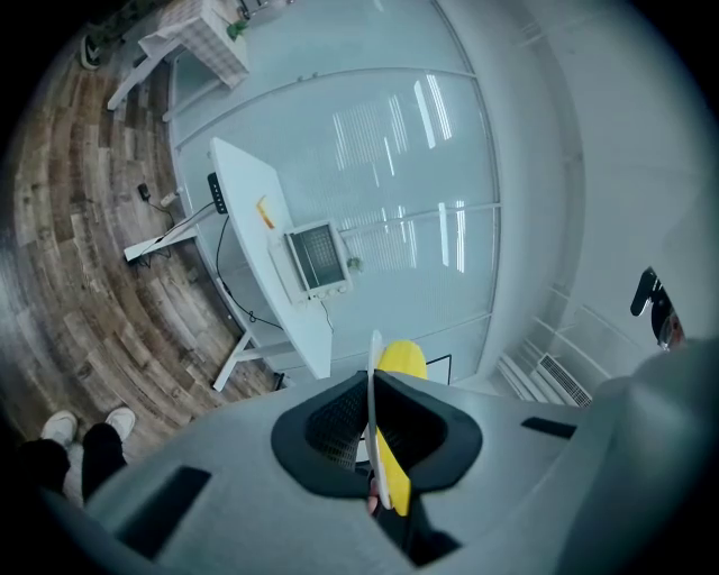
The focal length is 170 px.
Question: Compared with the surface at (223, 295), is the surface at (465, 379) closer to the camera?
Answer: nope

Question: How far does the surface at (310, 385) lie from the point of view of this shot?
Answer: 8.0 cm

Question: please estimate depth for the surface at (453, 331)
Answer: 166.0 cm

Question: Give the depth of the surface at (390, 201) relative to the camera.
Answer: 107.0 cm

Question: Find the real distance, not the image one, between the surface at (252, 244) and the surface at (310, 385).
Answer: 63.5 cm

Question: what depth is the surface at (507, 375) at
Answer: 196.5 cm

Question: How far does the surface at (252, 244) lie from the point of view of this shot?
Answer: 54.3 cm

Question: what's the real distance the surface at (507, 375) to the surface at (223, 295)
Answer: 368.7 cm

